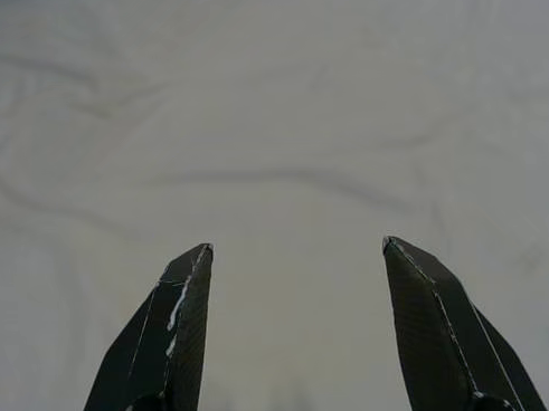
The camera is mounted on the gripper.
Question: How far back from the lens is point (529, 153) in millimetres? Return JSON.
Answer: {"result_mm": 428}

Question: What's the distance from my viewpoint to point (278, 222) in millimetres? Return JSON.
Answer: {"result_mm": 434}

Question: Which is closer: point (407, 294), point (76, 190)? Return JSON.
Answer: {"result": "point (407, 294)"}

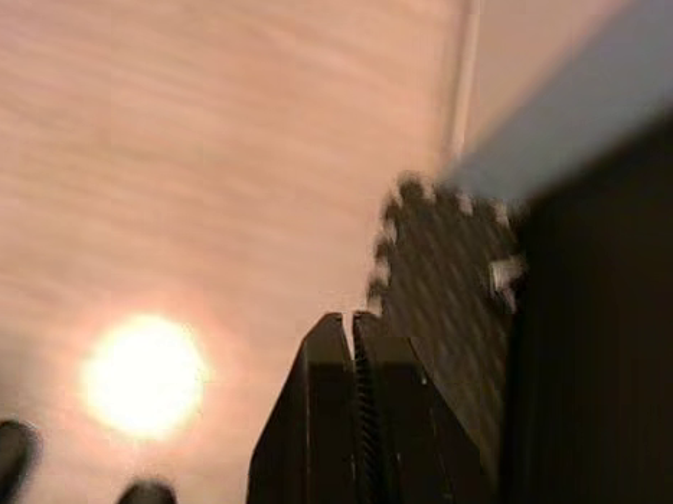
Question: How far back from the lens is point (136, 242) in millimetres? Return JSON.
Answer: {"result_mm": 706}

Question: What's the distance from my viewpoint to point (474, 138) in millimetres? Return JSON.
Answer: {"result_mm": 722}

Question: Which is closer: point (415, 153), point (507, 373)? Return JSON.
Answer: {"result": "point (507, 373)"}

